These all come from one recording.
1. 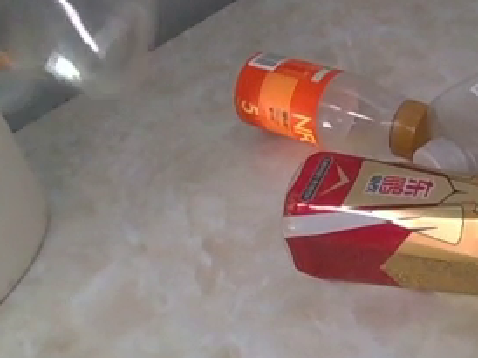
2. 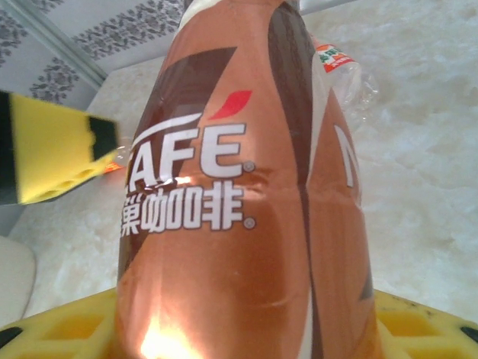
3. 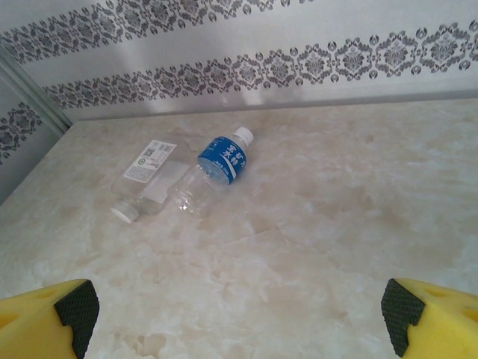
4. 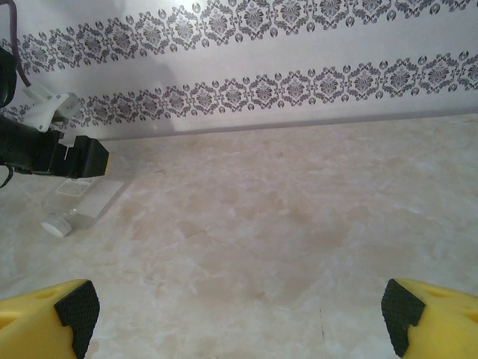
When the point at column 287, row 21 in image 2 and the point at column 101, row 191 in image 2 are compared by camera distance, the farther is the point at column 101, row 191 in image 2.
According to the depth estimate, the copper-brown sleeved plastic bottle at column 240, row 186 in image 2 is 51 mm from the camera.
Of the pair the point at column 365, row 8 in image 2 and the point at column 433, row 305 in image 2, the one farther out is the point at column 365, row 8 in image 2.
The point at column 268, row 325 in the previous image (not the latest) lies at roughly 317 mm from the camera.
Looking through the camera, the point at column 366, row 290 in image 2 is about 61 mm away.
